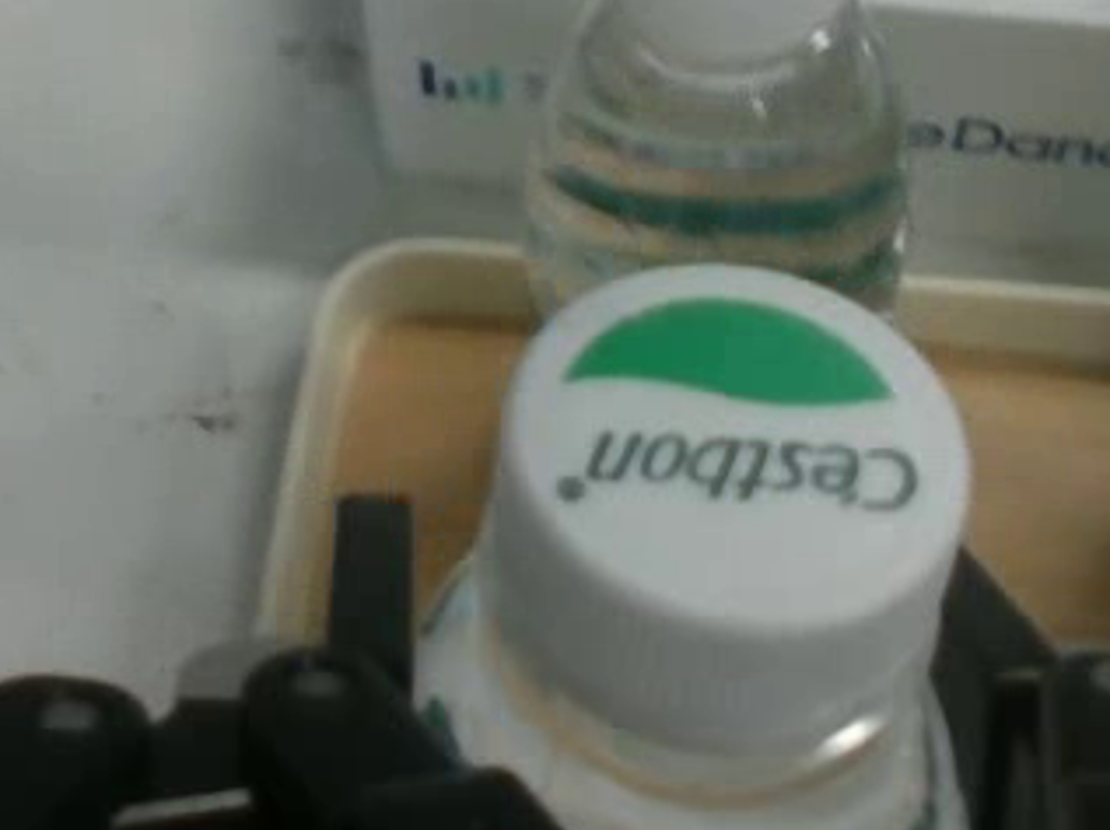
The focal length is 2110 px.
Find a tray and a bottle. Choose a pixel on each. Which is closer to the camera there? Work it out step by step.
Tray: pixel (1104, 400), depth ≈ 42.0 cm
Bottle: pixel (723, 120), depth ≈ 28.8 cm
Compare the depths: 28.8 < 42.0
Answer: bottle
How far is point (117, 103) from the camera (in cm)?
49.2
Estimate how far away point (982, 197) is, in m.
0.43
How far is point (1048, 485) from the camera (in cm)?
40.9
